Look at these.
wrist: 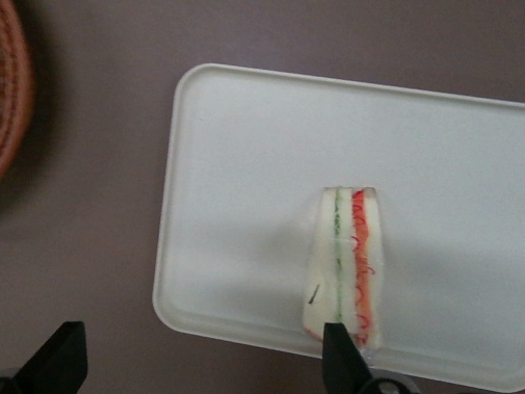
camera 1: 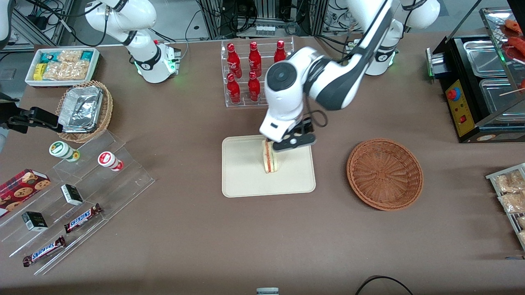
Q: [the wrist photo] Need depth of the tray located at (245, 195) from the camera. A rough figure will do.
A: 15 inches
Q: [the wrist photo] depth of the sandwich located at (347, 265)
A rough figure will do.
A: 14 inches
